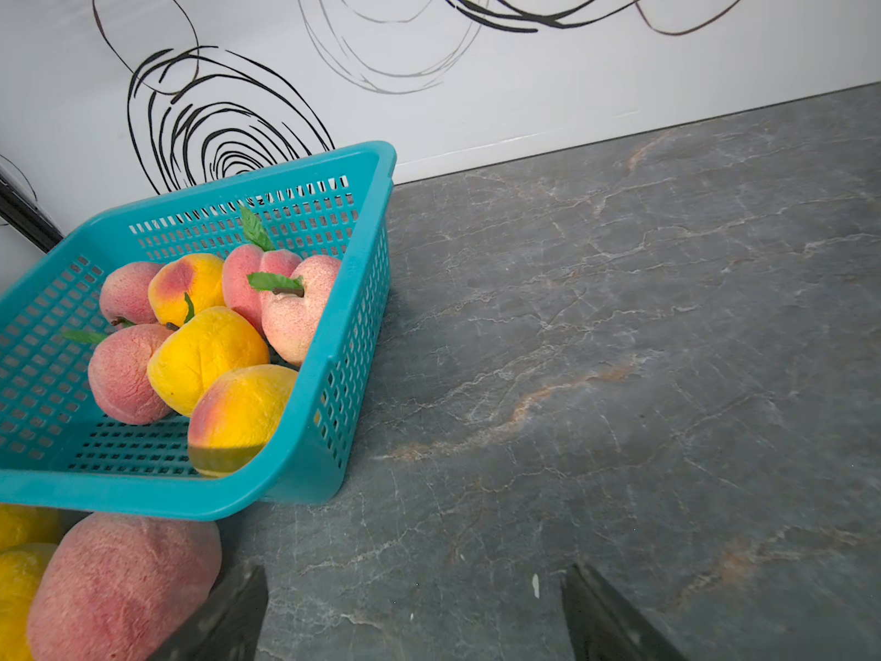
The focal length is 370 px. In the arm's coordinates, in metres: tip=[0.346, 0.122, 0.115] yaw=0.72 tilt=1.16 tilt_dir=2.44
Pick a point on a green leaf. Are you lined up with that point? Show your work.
Green leaf: at (256, 232)
Spot straight below the gripper: (491, 589)
Offset right in the image ≈ -0.160 m
Offset up in the image ≈ 0.233 m
Image right, in the arm's axes = (cos(yaw), sin(yaw)) = (cos(0.72), sin(0.72)) = (0.752, 0.659)
Image up, in the arm's axes = (-sin(yaw), cos(yaw)) = (-0.659, 0.752)
Move = offset right * image right + offset up * image up = -0.160 * (0.752, 0.659) + 0.233 * (-0.659, 0.752) = (-0.274, 0.070) m
Target = tip + move = (0.346, 0.122) + (-0.274, 0.070) = (0.072, 0.192) m
Length of the move = sqrt((-0.274)^2 + 0.070^2) = 0.283 m
Lined up (within 0.02 m)? 0.283 >= 0.02, so no
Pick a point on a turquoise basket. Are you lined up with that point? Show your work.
Turquoise basket: at (10, 434)
Spot straight below the gripper: (491, 589)
Offset right in the image ≈ -0.379 m
Offset up in the image ≈ 0.101 m
Image right, in the arm's axes = (cos(yaw), sin(yaw)) = (cos(0.72), sin(0.72)) = (0.752, 0.659)
Image up, in the arm's axes = (-sin(yaw), cos(yaw)) = (-0.659, 0.752)
Move = offset right * image right + offset up * image up = -0.379 * (0.752, 0.659) + 0.101 * (-0.659, 0.752) = (-0.352, -0.174) m
Target = tip + move = (0.346, 0.122) + (-0.352, -0.174) = (-0.006, -0.052) m
Length of the move = sqrt((-0.352)^2 + (-0.174)^2) = 0.393 m
Lined up (within 0.02 m)? 0.393 >= 0.02, so no
